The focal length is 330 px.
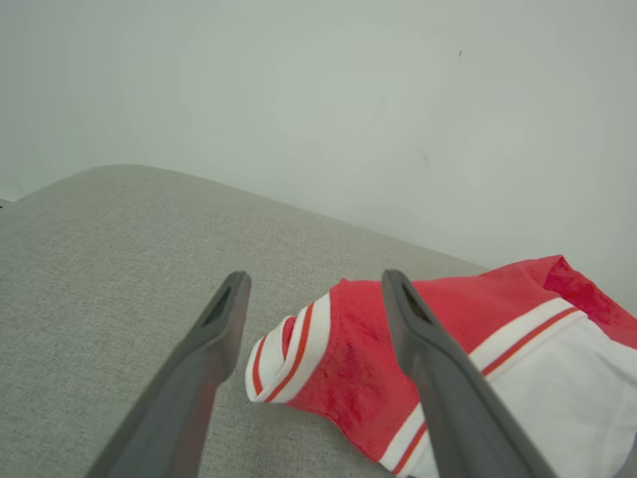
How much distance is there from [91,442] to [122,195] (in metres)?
0.252

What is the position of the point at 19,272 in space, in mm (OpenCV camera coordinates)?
(-208, 23, 217)

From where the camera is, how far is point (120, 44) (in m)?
0.522

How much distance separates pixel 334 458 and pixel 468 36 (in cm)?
56.2

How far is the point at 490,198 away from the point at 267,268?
1.602 feet

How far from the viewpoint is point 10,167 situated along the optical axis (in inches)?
25.67

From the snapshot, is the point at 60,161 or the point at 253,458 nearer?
the point at 253,458

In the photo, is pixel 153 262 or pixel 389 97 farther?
pixel 389 97

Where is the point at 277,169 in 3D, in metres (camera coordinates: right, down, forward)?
(-0.077, -0.128, 0.609)

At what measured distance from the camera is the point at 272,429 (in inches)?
6.99

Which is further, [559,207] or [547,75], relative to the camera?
[559,207]

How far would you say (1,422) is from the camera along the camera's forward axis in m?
0.145

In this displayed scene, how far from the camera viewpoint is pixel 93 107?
577 millimetres

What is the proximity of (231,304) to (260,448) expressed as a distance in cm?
12.1

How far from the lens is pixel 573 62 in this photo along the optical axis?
1.622 feet

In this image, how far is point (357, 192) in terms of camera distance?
0.619 m

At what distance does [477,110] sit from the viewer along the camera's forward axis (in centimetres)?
53.7

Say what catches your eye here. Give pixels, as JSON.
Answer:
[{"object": "cuff", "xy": [287, 355]}]
